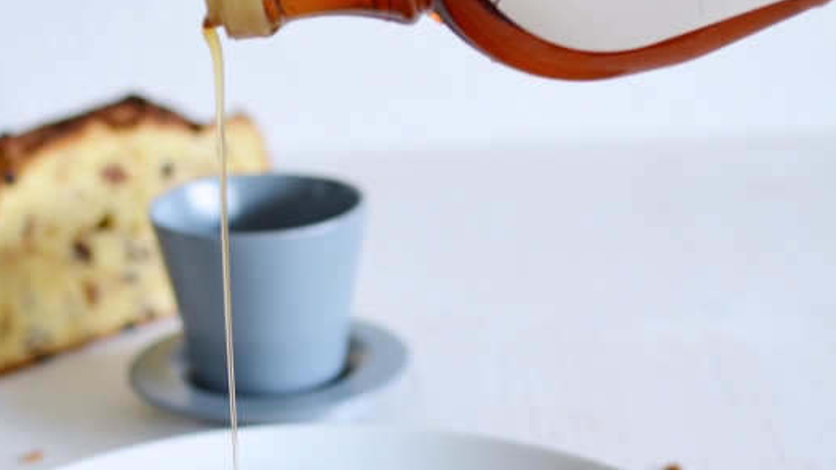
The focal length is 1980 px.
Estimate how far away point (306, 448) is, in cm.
56.2
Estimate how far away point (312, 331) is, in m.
0.63
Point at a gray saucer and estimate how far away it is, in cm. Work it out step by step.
Position in the image: (270, 410)
Endpoints: (136, 390), (405, 368)
Apparent size = sqrt((405 - 136)^2 + (390 - 368)^2) = 270 px
True size: about 8.7 cm
Depth = focal length * true size / apparent size = 1980 * 8.7 / 270 = 63.8 cm
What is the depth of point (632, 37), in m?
0.47
